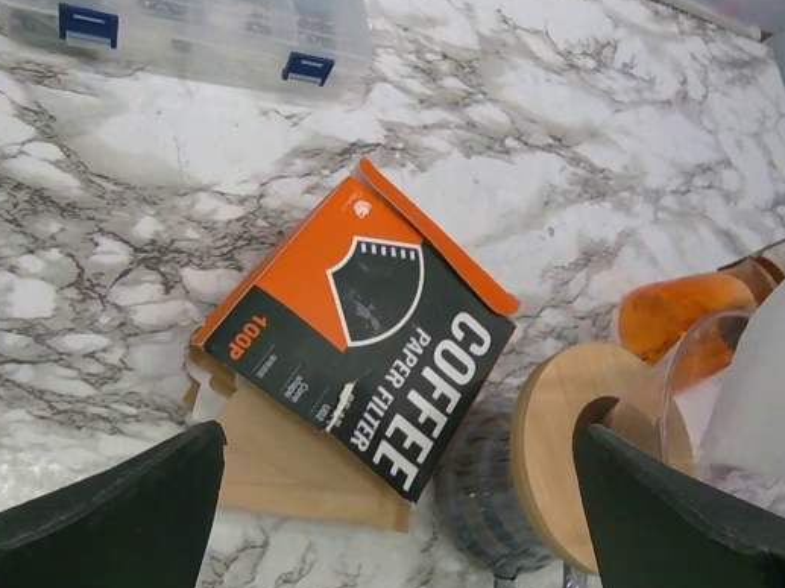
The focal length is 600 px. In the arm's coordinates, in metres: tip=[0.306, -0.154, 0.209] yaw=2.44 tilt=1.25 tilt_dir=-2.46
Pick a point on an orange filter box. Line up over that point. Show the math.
Orange filter box: at (368, 324)
Spot straight below the gripper: (243, 496)
Offset right in the image ≈ 0.049 m
Offset up in the image ≈ 0.088 m
Image right, in the arm's axes = (cos(yaw), sin(yaw)) = (cos(2.44), sin(2.44)) = (-0.764, 0.645)
Image up, in the arm's axes = (-sin(yaw), cos(yaw)) = (-0.645, -0.764)
Move = offset right · image right + offset up · image up = 0.049 · (-0.764, 0.645) + 0.088 · (-0.645, -0.764) = (-0.094, -0.036) m
Target = tip + move = (0.306, -0.154) + (-0.094, -0.036) = (0.212, -0.190) m
Distance to move = √((-0.094)² + (-0.036)²) = 0.101 m
Lined up before the move (within 0.02 m)? 0.101 ≥ 0.02, so no
